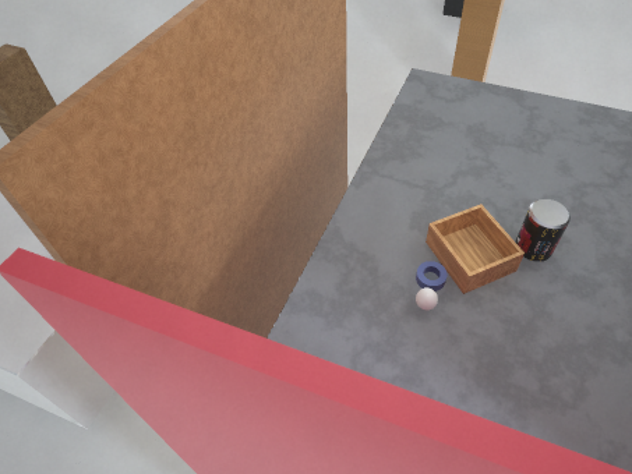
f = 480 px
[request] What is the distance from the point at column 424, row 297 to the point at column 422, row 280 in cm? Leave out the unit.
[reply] 5.1
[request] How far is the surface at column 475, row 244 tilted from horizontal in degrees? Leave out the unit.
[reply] 0
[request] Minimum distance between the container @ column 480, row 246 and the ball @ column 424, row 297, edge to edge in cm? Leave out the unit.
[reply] 5.6
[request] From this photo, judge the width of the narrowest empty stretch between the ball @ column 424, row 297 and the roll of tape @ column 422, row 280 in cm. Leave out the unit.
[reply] 1.1
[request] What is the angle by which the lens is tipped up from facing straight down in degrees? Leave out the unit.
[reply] 39
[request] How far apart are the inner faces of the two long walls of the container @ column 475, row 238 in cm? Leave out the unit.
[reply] 10.9
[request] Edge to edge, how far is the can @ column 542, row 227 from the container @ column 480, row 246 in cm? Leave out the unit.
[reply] 2.9
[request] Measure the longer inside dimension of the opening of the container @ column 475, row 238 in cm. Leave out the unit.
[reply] 12.3
